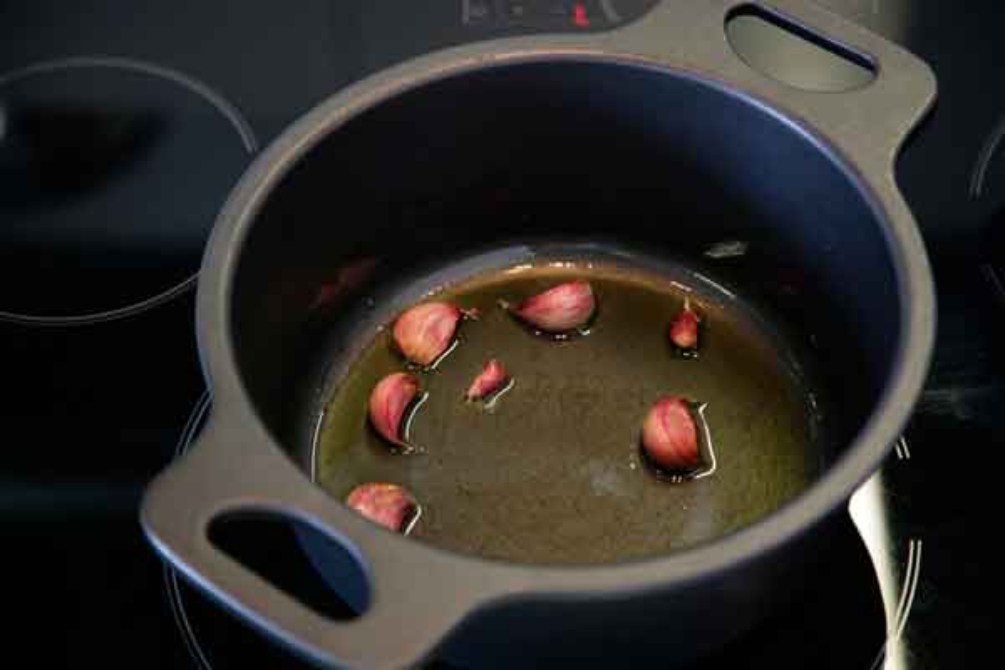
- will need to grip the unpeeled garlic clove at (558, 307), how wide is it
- 0.7 in
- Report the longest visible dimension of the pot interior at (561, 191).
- 9.2 in
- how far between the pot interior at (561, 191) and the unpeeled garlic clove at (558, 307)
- 2.0 in
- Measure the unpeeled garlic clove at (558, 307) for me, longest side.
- 1.2 in
